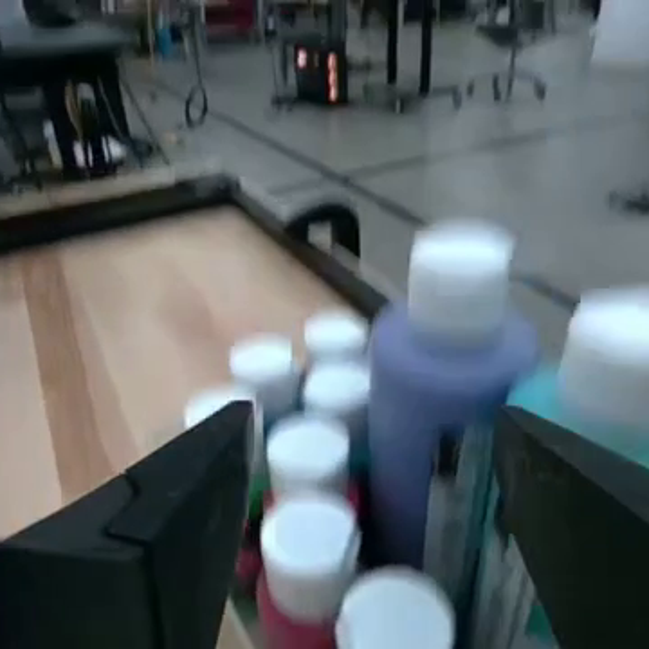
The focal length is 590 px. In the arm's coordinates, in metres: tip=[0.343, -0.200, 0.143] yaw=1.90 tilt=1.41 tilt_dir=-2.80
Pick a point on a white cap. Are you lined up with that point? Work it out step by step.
White cap: pixel (395, 615)
Where the gripper would land if lowered vertically: (378, 632)
Offset right in the image ≈ 0.005 m
Offset up in the image ≈ 0.005 m
Image right, in the arm's axes = (cos(yaw), sin(yaw)) = (cos(1.90), sin(1.90)) = (-0.323, 0.946)
Image up, in the arm's axes = (-sin(yaw), cos(yaw)) = (-0.946, -0.323)
Move = offset right · image right + offset up · image up = 0.005 · (-0.323, 0.946) + 0.005 · (-0.946, -0.323) = (-0.006, 0.003) m
Goal = tip + move = (0.343, -0.200) + (-0.006, 0.003) = (0.337, -0.197) m
Length of the move = √((-0.006)² + 0.003²) = 0.007 m
Lined up (within 0.02 m)? 0.007 < 0.02, so yes
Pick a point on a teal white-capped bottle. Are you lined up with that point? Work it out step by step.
Teal white-capped bottle: pixel (615, 390)
Where the gripper would land if lowered vertically: (378, 632)
Offset right in the image ≈ 0.053 m
Offset up in the image ≈ 0.018 m
Image right, in the arm's axes = (cos(yaw), sin(yaw)) = (cos(1.90), sin(1.90)) = (-0.323, 0.946)
Image up, in the arm's axes = (-sin(yaw), cos(yaw)) = (-0.946, -0.323)
Move = offset right · image right + offset up · image up = 0.053 · (-0.323, 0.946) + 0.018 · (-0.946, -0.323) = (-0.034, 0.044) m
Goal = tip + move = (0.343, -0.200) + (-0.034, 0.044) = (0.309, -0.156) m
Length of the move = √((-0.034)² + 0.044²) = 0.056 m
Lined up (within 0.02 m)? 0.056 ≥ 0.02, so no
